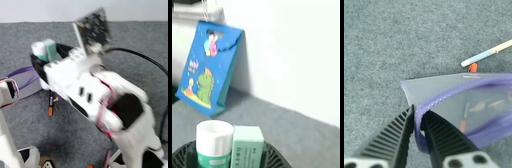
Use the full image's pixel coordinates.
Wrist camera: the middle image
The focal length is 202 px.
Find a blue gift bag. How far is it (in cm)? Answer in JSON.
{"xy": [210, 67], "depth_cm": 62.2}
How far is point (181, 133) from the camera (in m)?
0.59
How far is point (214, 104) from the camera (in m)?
0.60
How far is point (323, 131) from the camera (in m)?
0.51
